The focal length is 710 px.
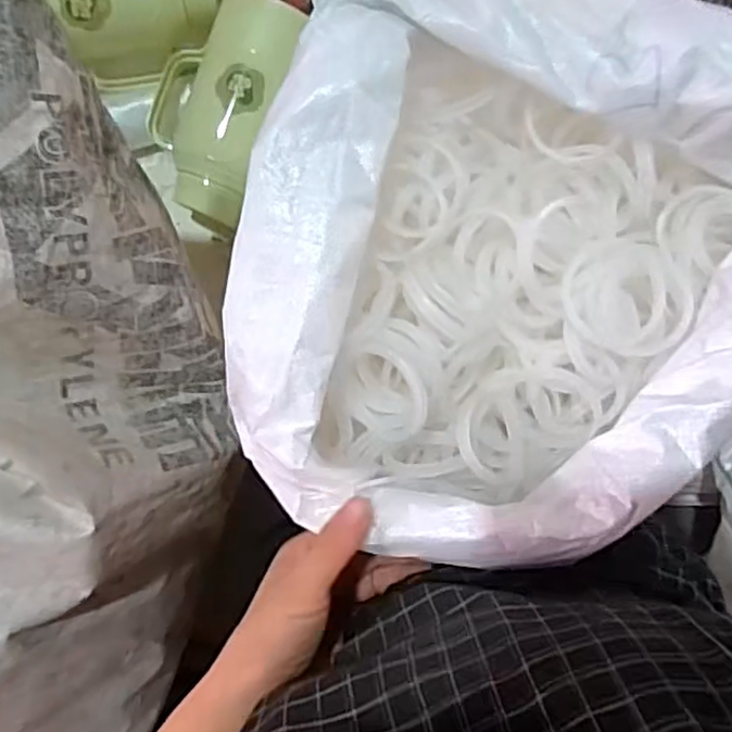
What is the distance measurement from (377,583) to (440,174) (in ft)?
0.860

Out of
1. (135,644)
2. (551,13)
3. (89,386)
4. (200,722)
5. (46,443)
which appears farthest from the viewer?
(135,644)

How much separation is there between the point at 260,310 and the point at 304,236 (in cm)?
4.9

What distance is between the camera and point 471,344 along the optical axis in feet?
1.531

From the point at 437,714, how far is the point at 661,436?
17.8 centimetres

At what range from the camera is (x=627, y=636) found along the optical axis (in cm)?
27.8

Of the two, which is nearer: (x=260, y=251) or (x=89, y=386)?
(x=260, y=251)

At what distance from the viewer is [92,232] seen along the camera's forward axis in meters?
0.495

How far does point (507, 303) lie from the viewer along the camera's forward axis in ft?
1.507

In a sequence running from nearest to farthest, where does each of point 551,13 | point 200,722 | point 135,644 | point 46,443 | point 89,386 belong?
point 200,722 < point 551,13 < point 46,443 < point 89,386 < point 135,644

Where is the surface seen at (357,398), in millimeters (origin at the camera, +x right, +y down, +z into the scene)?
(-6, 20, 475)

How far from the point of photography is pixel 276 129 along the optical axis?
1.333 ft

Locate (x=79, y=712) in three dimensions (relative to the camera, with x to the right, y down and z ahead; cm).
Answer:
(-23.8, 28.5, 60.7)

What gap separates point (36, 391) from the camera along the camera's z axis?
0.522 m

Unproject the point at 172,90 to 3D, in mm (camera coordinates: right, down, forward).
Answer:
(-230, -327, 824)

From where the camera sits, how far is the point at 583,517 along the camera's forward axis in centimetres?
36.9

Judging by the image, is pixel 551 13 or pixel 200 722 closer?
pixel 200 722

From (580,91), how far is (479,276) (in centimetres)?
12.4

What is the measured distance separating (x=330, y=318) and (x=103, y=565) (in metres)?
0.265

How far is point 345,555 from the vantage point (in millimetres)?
381

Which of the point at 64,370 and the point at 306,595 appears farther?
the point at 64,370

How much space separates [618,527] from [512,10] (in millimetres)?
294

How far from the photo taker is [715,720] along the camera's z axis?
23.5 cm
